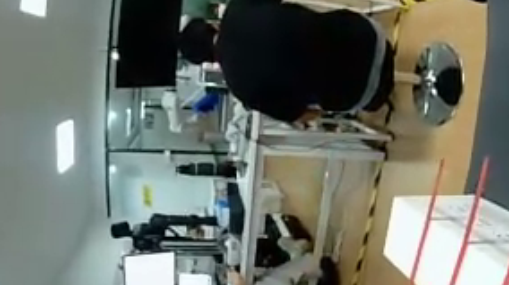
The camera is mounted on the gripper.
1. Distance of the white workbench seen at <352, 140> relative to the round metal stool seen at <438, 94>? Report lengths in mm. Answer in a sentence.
The distance is about 656 mm.
